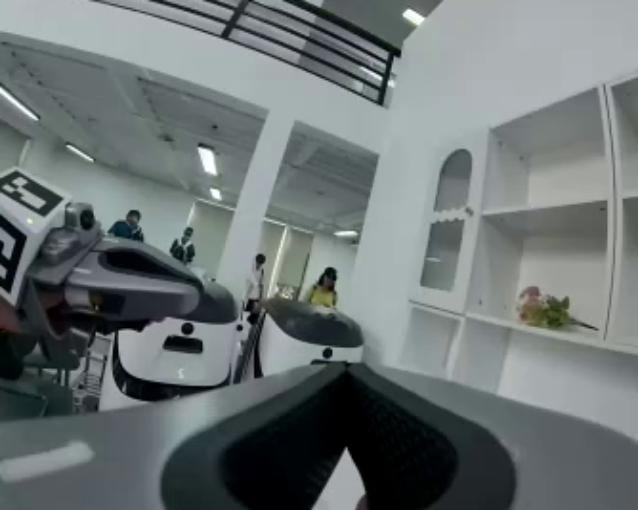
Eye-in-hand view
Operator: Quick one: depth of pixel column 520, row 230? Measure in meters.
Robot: 0.83 m
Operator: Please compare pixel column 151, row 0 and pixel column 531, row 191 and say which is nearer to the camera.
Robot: Pixel column 531, row 191
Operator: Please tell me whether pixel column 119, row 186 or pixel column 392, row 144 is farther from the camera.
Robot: Pixel column 119, row 186
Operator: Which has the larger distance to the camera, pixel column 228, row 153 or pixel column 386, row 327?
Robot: Pixel column 228, row 153
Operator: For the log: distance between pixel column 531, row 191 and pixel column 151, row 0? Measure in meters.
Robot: 3.27 m
